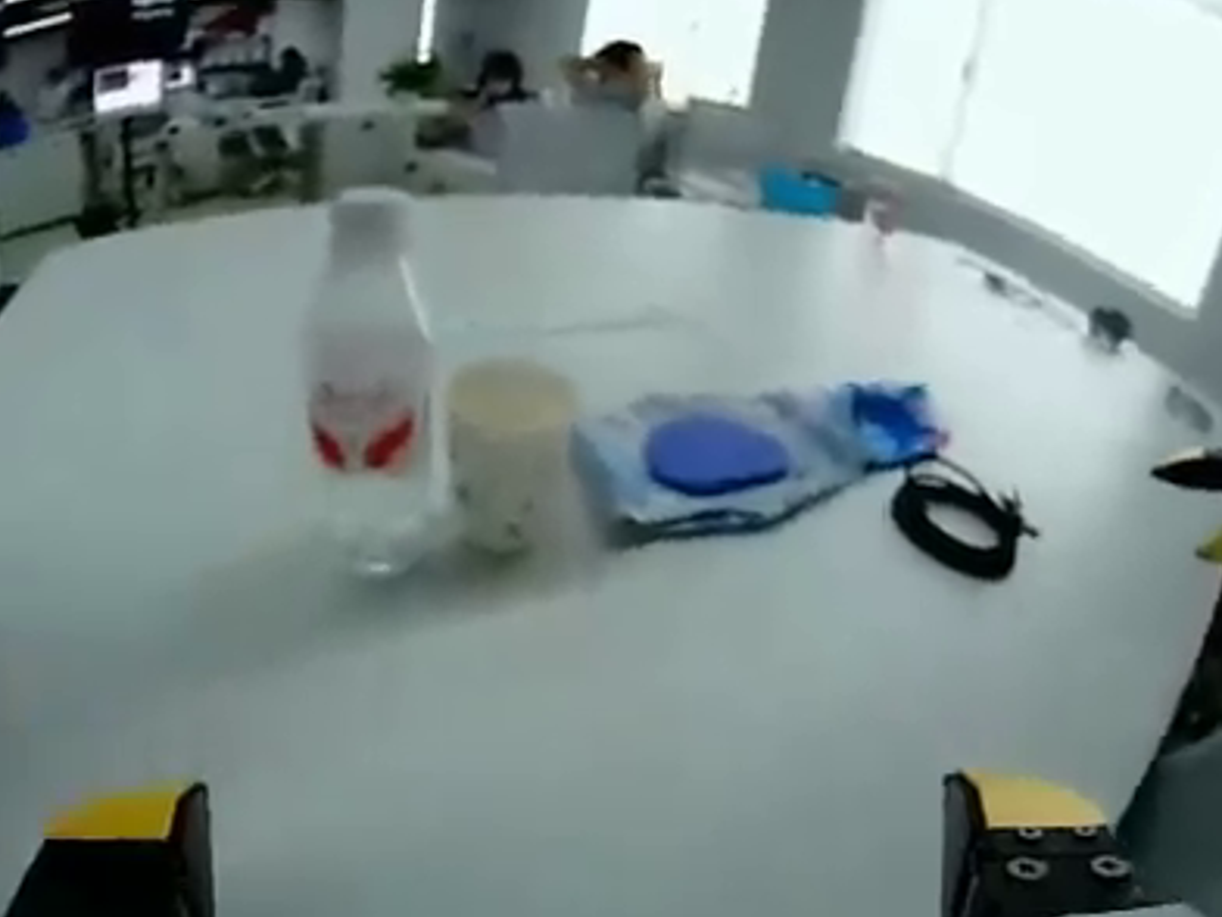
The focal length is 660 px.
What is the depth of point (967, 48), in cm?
175.8
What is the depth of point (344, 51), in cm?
413.9
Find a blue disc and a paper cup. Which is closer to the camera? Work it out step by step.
Blue disc: pixel (696, 453), depth ≈ 42.0 cm
Paper cup: pixel (509, 410), depth ≈ 30.8 cm
Comparison: 30.8 < 42.0
Closer: paper cup
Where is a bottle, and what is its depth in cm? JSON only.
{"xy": [372, 363], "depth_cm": 25.1}
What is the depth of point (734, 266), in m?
0.869
